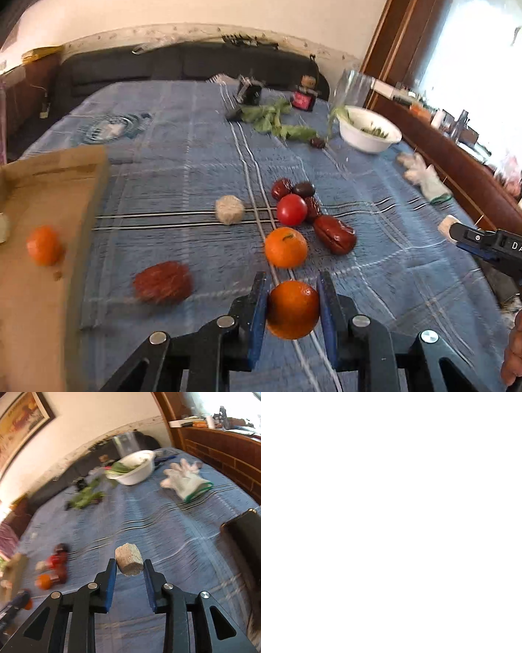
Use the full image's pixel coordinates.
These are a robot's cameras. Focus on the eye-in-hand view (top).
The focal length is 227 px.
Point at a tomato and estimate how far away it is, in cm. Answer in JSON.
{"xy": [292, 210], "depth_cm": 21.7}
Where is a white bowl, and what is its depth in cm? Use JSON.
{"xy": [369, 144], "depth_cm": 41.2}
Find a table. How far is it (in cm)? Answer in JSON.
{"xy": [177, 163], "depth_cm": 24.8}
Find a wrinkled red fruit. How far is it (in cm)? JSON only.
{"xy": [163, 283], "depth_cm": 12.6}
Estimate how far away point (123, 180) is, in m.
0.202
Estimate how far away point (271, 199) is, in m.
0.248
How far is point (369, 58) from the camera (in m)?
1.115
